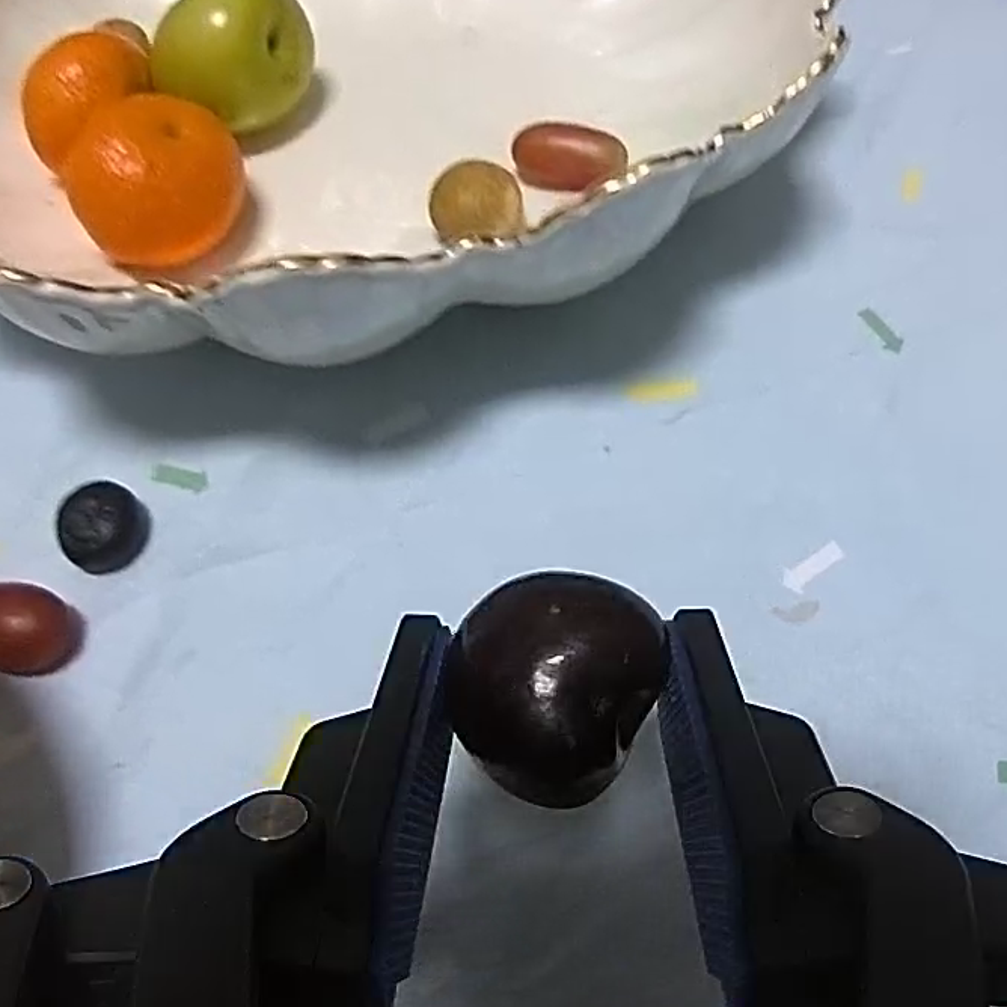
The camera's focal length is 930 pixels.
From the camera's view, does putting your hand on the left side of the red grape tomato near (x=9, y=629) and pushing move the red grape tomato near (x=9, y=629) toward the dark plum?
A. yes B. no
A. yes

Would choosing the dark plum be an error if the request was for whichever of the dark plum and the blueberry is further right in the image?
A. no B. yes
A. no

To get the light blue cloth near (x=994, y=415) out of the picture by the shortest sideways route, do I slide it left or right?
A. right B. left
A. right

